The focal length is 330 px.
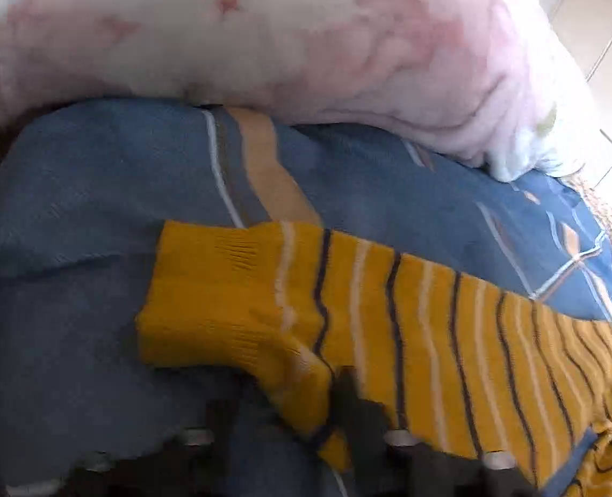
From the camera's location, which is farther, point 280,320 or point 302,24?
point 302,24

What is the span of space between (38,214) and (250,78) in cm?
14.9

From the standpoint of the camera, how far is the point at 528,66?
0.761 ft

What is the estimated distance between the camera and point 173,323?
0.387ft

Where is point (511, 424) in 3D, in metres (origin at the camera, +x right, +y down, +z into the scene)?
(0.116, 0.093, 0.137)

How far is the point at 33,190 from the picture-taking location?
0.435 feet

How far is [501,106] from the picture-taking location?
255mm

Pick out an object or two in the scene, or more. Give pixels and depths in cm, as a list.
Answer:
- blue patterned bedsheet (86, 241): 13.9 cm

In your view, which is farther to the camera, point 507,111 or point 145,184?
point 507,111

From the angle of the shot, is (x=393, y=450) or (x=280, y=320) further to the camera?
(x=280, y=320)

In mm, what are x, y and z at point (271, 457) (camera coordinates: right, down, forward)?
(-14, 85, 116)

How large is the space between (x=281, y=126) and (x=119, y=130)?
4.93 inches

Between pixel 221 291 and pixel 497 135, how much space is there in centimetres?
30.7

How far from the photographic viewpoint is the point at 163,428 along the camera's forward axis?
105 mm

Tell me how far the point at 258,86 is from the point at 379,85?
91 mm

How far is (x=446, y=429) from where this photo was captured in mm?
129

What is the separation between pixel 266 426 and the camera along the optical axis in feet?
0.403

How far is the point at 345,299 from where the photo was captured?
0.512ft
